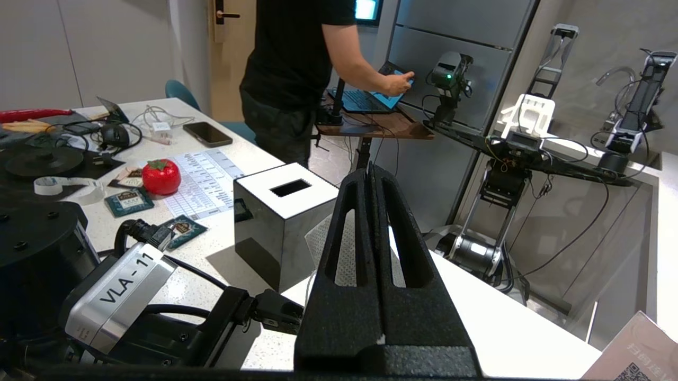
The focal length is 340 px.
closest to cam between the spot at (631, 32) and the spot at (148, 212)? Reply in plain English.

The spot at (148, 212), by the look of it.

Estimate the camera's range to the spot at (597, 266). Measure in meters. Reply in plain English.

Estimated at 1.32 meters.

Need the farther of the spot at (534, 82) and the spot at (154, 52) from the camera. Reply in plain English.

The spot at (154, 52) is the farther one.

